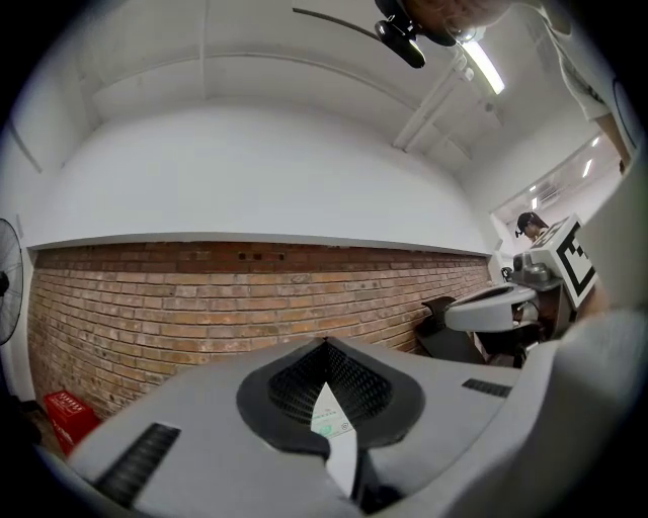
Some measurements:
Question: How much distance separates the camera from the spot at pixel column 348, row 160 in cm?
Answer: 103.6 centimetres.

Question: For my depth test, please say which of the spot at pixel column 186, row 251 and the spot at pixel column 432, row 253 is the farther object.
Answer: The spot at pixel column 432, row 253.

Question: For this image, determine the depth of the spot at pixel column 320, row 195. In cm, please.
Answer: 81.1 centimetres.

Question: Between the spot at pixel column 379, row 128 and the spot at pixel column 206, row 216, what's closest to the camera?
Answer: The spot at pixel column 206, row 216.

